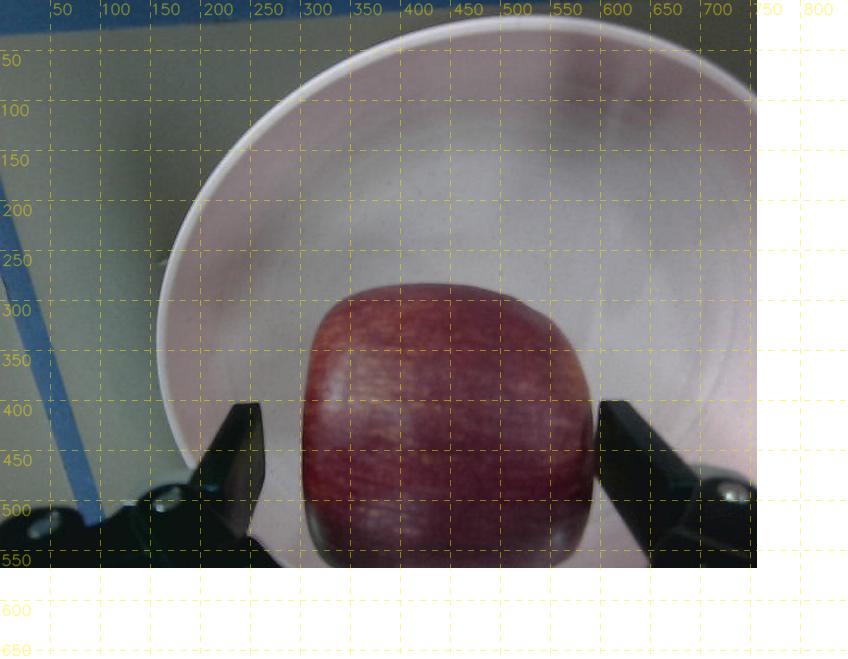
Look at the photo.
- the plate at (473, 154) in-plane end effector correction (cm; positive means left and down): -1.3, -7.4
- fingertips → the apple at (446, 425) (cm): 4.8
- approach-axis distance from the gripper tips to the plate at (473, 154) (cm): 1.4
